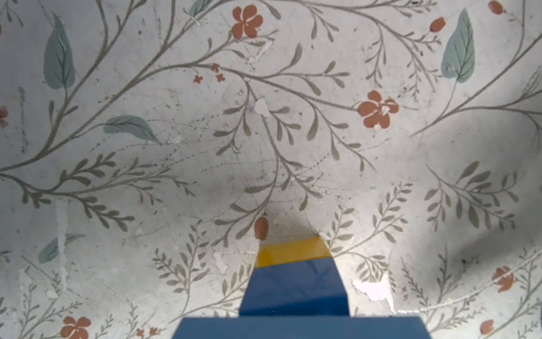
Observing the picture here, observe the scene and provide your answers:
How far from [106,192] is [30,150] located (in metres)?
0.04

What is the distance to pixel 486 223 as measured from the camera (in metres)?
0.17

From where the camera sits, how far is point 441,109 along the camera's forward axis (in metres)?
0.17

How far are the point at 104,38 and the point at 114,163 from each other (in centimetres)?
5.6

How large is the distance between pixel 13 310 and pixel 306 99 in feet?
0.57

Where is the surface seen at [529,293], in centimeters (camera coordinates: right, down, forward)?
(13.6, 6.1, 17.3)

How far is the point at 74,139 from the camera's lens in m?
0.18

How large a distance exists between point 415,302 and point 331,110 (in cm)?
10.1

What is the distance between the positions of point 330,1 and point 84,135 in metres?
0.13

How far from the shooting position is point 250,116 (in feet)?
0.58

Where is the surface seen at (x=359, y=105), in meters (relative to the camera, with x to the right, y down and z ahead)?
(0.045, -0.030, 0.175)

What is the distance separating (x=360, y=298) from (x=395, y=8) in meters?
0.14

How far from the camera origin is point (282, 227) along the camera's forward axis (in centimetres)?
17.6

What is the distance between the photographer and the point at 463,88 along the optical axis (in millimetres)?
173

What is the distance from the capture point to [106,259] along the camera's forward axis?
7.02 inches

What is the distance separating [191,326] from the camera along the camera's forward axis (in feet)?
0.28

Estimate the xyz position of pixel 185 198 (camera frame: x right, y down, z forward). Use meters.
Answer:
(-0.041, 0.014, 0.177)

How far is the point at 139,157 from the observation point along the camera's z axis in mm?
178
